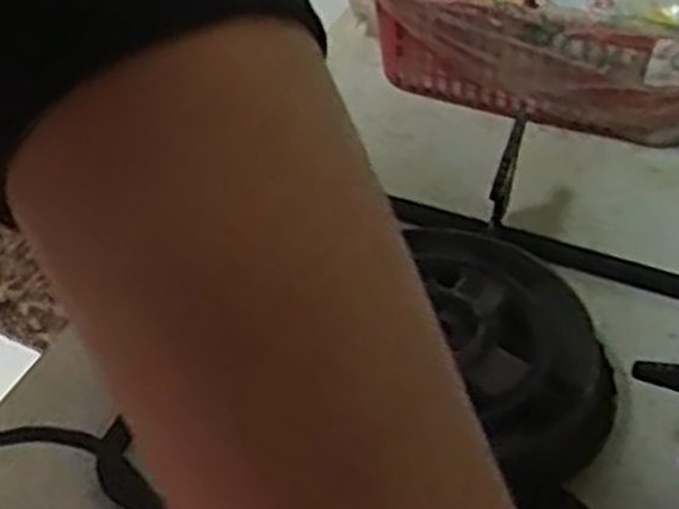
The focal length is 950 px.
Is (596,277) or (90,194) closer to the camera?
(90,194)

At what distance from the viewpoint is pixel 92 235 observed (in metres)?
0.179

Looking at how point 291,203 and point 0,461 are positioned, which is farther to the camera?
point 0,461

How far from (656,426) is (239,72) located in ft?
0.958

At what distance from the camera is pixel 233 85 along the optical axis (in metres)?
0.166

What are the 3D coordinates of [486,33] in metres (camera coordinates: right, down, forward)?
(0.074, -0.111, 0.478)

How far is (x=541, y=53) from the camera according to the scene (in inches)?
18.80

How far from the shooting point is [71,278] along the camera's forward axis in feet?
0.619

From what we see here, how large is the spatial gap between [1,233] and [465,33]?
117.6 centimetres

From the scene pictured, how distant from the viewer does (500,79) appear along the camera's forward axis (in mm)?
512

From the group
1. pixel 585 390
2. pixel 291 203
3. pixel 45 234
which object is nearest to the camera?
pixel 291 203

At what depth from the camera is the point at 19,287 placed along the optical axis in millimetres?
1447

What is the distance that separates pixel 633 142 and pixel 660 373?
7.95 inches

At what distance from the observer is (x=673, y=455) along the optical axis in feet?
1.271

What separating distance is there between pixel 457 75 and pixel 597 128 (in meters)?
0.080

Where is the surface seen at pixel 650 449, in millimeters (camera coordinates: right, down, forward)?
(123, 77, 391)

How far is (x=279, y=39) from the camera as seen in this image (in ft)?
0.557

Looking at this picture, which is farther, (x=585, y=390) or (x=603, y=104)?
(x=603, y=104)

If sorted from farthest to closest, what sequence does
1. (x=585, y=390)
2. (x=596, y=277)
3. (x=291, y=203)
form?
(x=596, y=277), (x=585, y=390), (x=291, y=203)

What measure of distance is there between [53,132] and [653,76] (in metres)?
0.352

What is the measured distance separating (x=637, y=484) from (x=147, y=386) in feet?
0.874

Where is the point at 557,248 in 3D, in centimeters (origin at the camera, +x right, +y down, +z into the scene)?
(10.4, -0.3, 46.2)

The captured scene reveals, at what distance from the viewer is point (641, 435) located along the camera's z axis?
0.396 metres
